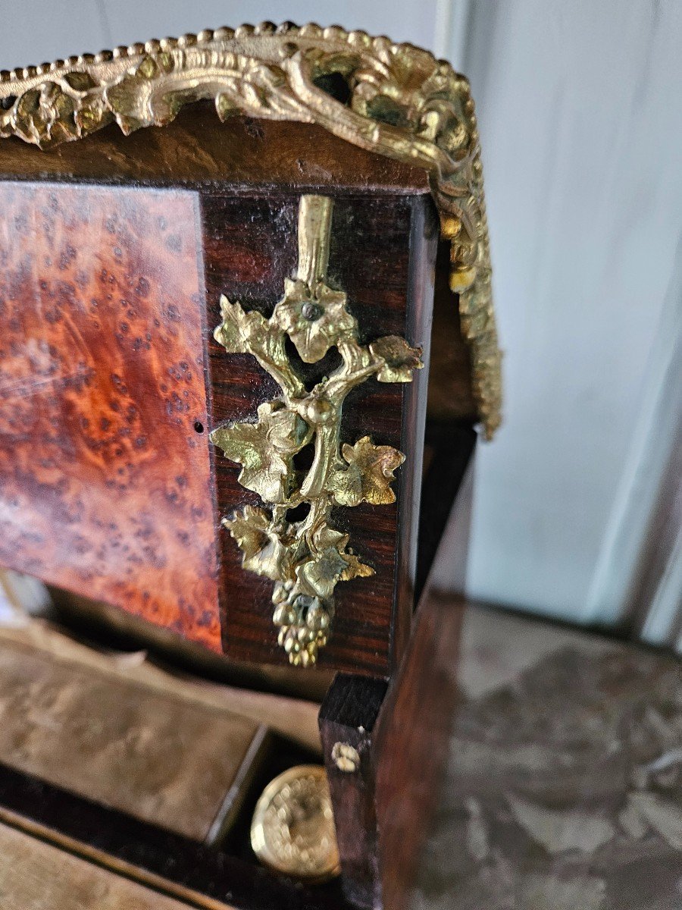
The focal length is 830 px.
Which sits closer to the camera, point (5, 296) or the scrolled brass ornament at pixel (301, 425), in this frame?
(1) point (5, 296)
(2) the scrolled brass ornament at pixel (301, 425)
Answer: 2
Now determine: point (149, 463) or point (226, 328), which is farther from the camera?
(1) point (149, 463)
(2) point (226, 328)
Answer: 1
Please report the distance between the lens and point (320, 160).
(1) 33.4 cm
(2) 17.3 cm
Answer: 2
